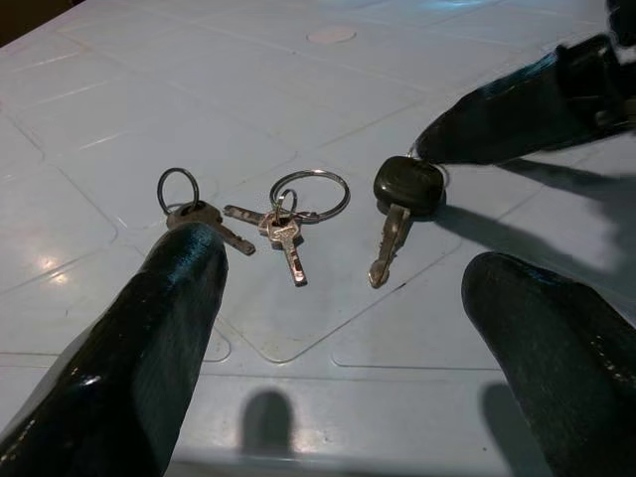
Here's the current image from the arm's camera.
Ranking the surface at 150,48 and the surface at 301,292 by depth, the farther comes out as the surface at 150,48.
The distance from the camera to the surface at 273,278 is 18 cm.
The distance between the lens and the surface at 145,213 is 22 cm.
